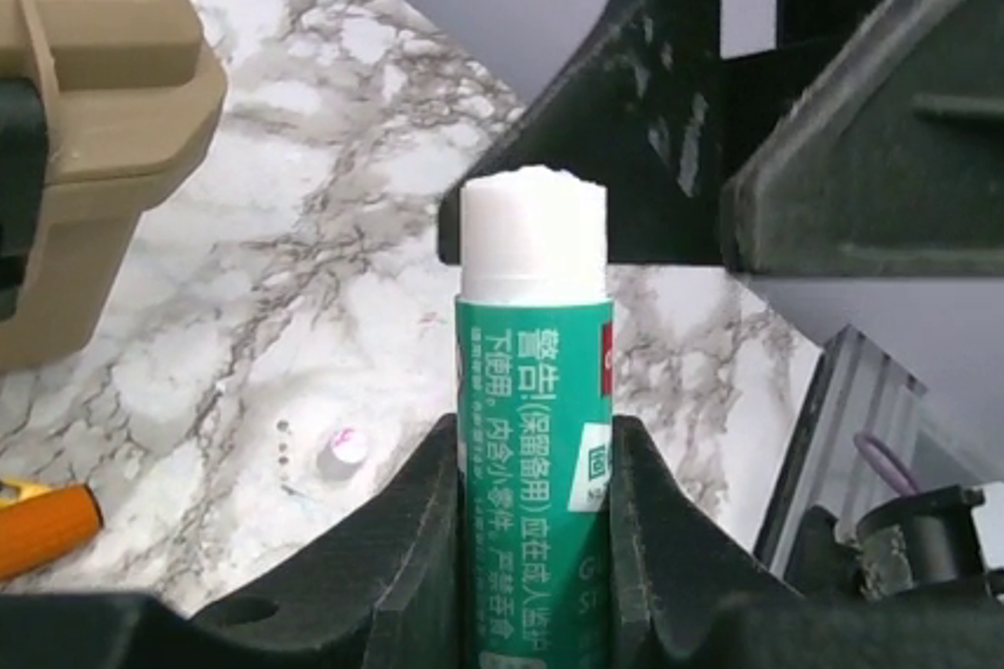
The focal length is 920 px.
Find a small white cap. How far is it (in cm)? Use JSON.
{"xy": [528, 221], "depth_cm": 10.4}
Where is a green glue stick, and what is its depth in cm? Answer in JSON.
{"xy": [536, 308], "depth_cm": 10.5}
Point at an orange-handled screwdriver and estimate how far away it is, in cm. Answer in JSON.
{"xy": [19, 538], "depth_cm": 36.2}
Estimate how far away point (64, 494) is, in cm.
37.8
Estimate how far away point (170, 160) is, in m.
0.307
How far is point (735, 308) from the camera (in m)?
0.743
